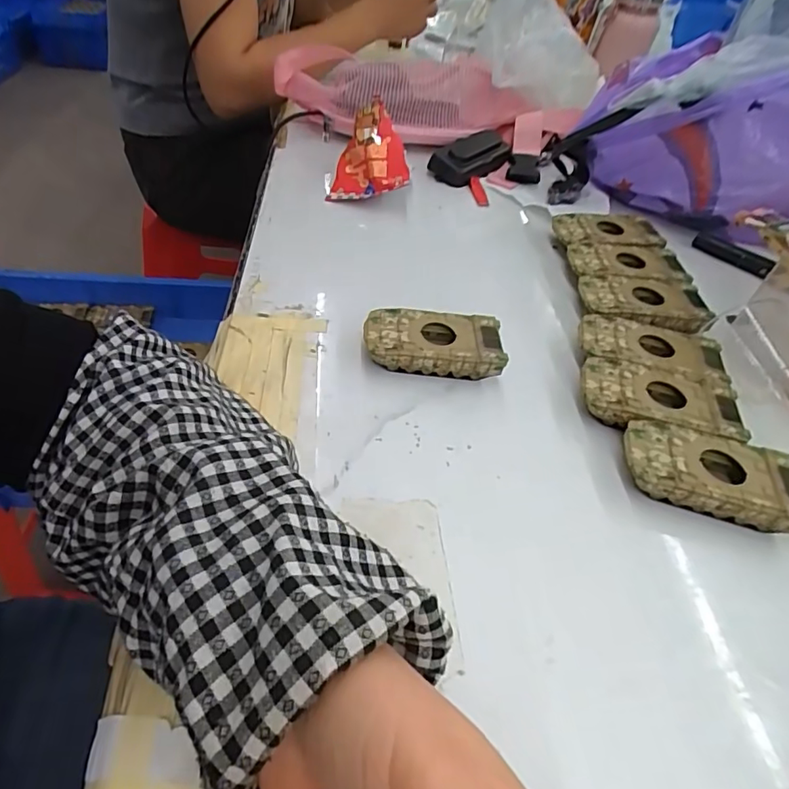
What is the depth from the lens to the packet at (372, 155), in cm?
55.2
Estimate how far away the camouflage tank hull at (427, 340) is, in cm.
38.7
